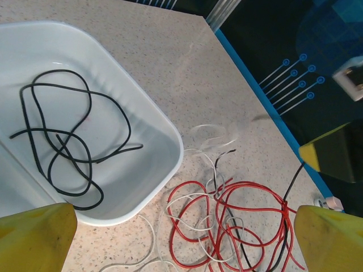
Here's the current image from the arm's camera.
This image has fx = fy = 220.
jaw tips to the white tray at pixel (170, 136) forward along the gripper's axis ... 0.20 m
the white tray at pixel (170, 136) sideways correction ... 0.02 m left
